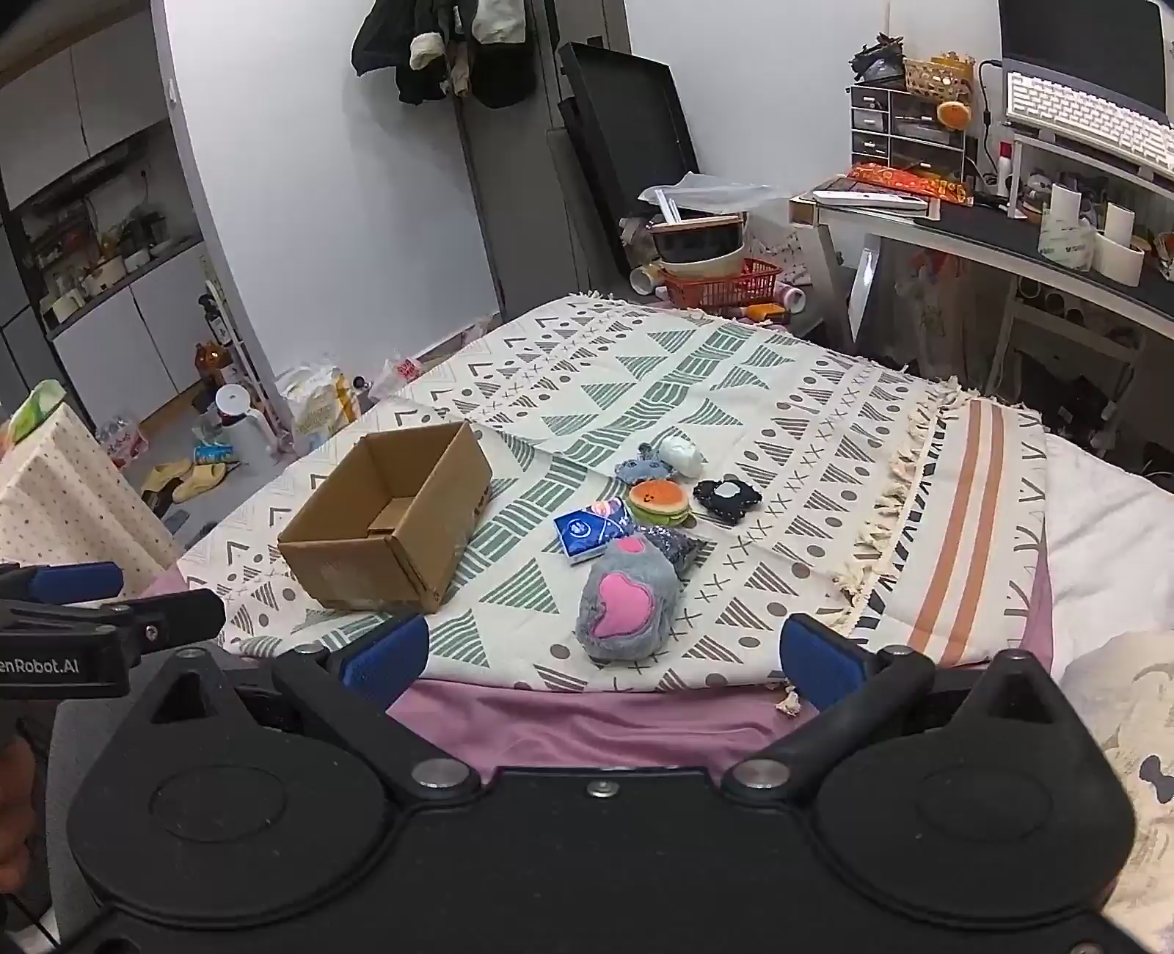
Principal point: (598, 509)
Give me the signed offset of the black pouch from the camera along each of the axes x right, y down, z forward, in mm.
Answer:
123, 14, 532
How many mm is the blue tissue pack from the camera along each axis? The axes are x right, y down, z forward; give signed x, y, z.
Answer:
-17, 47, 518
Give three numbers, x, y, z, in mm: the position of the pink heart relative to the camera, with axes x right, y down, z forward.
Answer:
17, 88, 398
